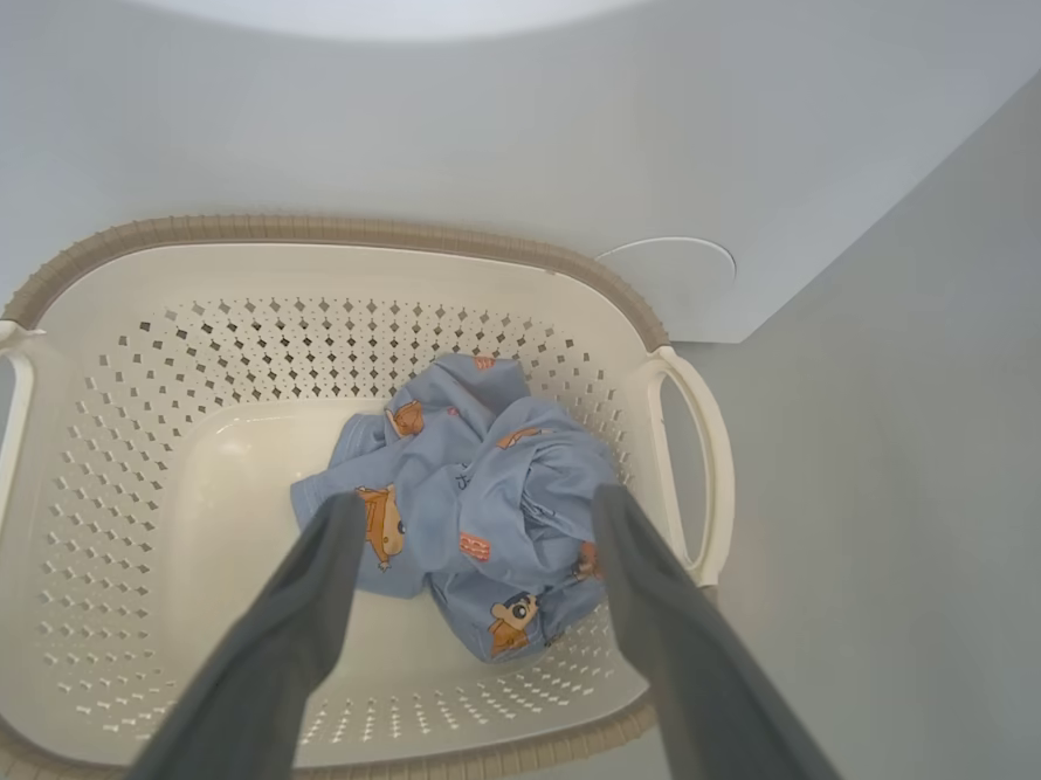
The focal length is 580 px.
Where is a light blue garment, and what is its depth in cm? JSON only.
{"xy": [477, 487], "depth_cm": 25.5}
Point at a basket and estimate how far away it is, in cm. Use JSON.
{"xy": [201, 337], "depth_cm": 29.9}
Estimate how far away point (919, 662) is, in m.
0.38
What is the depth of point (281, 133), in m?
0.23
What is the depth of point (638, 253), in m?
0.32
